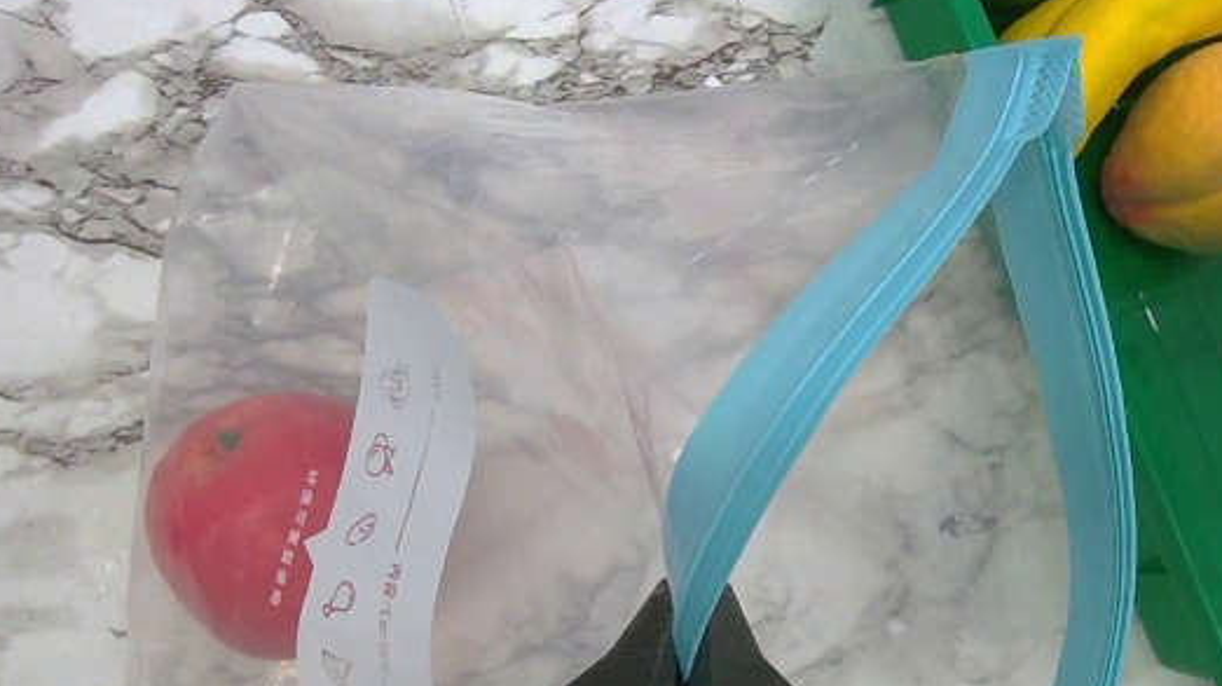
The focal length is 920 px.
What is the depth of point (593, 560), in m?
0.33
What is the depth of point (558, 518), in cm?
33.1
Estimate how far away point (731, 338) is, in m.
0.35
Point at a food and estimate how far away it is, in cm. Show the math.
Location: (244, 483)
Endpoints: (206, 627), (267, 393)
Size in the image = √((267 − 206)² + (627 − 393)²) = 242 px
Real size ≈ 6.9 cm
Depth = focal length × real size ÷ size in the image = 920 × 6.9 ÷ 242 = 26.2 cm
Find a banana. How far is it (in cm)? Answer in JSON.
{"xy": [1138, 12], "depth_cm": 31.6}
